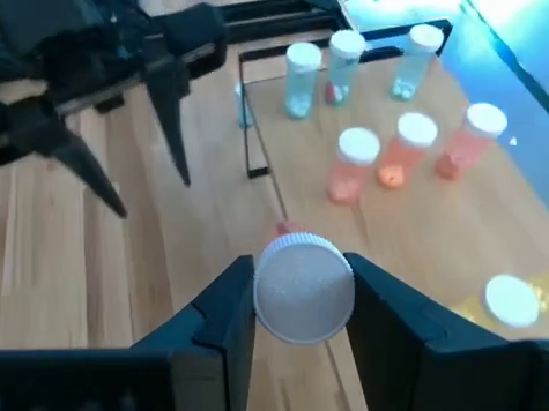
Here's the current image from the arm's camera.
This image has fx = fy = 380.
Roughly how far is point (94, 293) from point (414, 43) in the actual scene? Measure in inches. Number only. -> 15.3
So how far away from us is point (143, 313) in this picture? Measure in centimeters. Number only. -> 38.7
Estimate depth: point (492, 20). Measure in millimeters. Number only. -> 2086
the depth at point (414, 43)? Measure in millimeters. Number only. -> 300
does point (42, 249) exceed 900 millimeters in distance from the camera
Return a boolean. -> False
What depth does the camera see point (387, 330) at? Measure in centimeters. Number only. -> 7.2
